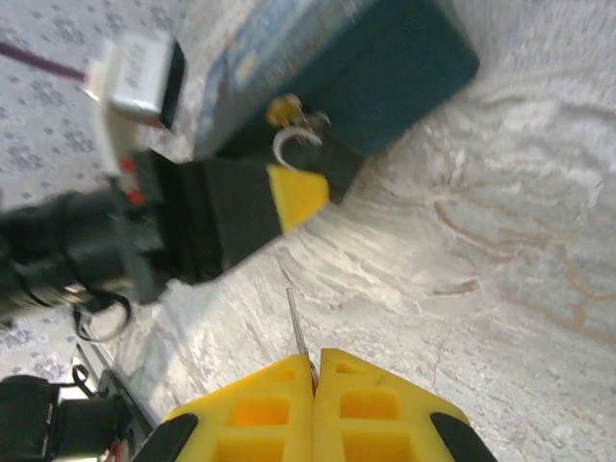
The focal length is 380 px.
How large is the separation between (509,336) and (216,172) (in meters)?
0.155

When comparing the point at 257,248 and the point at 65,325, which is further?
the point at 65,325

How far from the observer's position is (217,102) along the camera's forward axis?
0.258m

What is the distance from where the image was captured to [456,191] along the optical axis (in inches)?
7.93

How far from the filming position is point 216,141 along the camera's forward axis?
233mm

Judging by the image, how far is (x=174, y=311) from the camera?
418 millimetres

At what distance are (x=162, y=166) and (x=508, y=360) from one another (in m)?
0.175

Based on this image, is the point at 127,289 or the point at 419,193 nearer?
the point at 127,289

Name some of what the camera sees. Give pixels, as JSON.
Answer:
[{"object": "key", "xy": [296, 322]}]

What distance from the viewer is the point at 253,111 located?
0.210 meters

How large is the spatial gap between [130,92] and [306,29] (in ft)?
0.304

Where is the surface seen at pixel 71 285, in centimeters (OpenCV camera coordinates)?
(-11.5, 2.6, 18.0)

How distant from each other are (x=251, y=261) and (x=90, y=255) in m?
0.162

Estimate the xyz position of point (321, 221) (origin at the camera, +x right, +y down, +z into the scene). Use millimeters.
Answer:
(9, -7, 275)

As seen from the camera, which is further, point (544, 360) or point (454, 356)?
point (454, 356)

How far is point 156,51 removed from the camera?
17.6 cm

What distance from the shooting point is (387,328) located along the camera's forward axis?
0.211m

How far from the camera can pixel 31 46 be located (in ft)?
2.010
